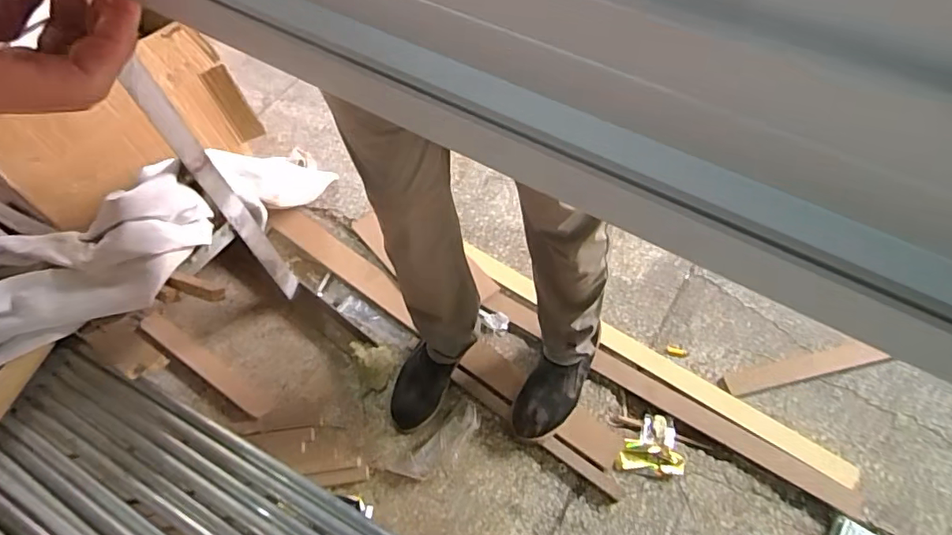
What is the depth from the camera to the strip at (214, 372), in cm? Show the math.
Edge pixels: (144, 317), (268, 412)
True size parallel to the image plane ~ 31.5 cm
Size in the image = sqrt((268 - 144)**2 + (412 - 317)**2) = 156 px
Focal length ~ 550 px
Distance from the camera = focal length * true size / size in the image = 550 * 31.5 / 156 = 111.1 cm
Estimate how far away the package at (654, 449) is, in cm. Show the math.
Edge pixels: (616, 460), (685, 460)
True size parallel to the image plane ~ 12.4 cm
Size in the image = 685 - 616 = 69 px
Distance from the camera = focal length * true size / size in the image = 550 * 12.4 / 69 = 98.8 cm
